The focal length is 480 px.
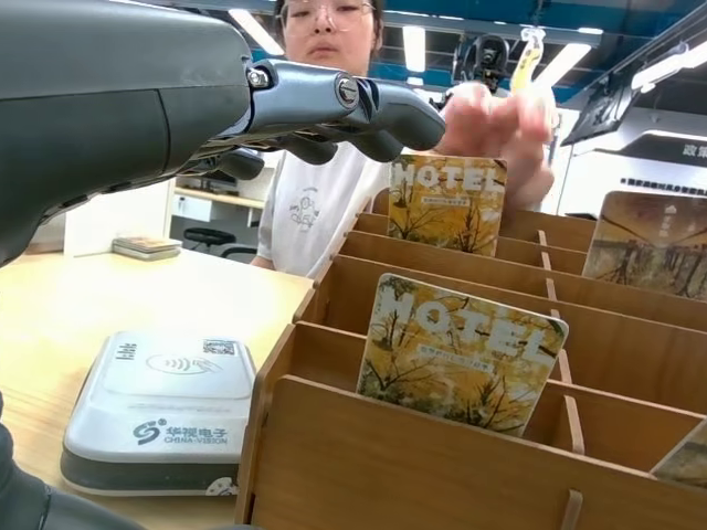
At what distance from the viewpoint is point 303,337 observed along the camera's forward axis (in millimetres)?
169

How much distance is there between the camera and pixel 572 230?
24.8 cm

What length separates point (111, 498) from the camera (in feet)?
0.54

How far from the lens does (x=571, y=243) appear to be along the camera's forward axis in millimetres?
249

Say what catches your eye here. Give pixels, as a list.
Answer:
- reader (158, 407)

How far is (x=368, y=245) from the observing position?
0.23 m

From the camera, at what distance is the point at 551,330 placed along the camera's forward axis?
12.8 cm

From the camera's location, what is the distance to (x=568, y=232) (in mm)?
249

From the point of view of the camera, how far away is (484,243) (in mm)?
224
